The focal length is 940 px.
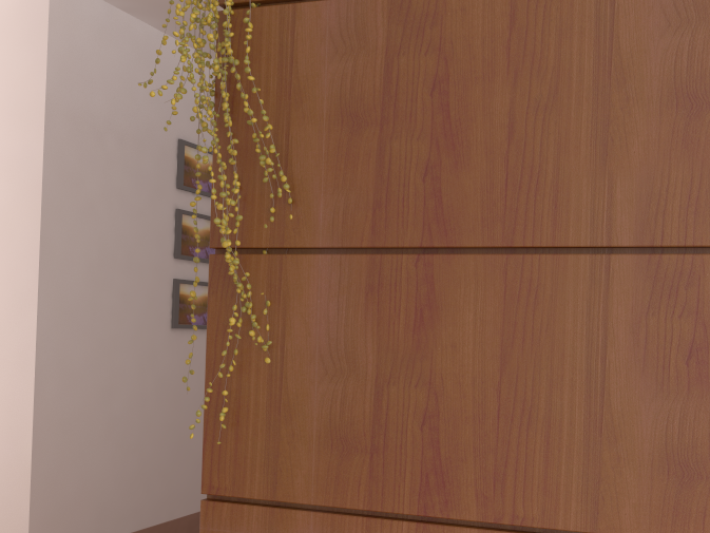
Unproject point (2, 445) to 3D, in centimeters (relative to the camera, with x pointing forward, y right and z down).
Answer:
(386, -143, 73)

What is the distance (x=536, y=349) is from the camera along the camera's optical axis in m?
1.32

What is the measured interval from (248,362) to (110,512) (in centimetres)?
306

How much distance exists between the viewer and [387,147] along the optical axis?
1434 mm

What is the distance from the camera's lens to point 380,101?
144 centimetres

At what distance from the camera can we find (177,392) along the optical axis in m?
4.75

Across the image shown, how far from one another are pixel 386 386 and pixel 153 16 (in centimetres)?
344

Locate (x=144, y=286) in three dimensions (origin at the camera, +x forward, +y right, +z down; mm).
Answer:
(4502, -1000, 97)

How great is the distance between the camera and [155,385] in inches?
180

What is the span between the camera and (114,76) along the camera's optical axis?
4.31 m

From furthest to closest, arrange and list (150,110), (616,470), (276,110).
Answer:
(150,110)
(276,110)
(616,470)

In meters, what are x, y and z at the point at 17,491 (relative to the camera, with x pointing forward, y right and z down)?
(3.82, -1.36, 0.91)

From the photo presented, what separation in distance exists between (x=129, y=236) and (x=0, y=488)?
124cm

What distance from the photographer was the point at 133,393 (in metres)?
4.42

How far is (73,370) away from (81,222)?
0.64 metres

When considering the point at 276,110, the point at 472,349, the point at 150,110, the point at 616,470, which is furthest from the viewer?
the point at 150,110

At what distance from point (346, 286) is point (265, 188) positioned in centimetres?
21

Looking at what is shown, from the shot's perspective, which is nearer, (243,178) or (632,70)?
(632,70)

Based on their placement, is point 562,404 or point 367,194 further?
point 367,194

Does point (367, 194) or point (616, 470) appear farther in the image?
point (367, 194)

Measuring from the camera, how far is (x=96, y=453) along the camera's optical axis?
164 inches

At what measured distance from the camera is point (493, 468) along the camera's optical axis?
4.37 ft

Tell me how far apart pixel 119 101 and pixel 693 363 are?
11.7ft
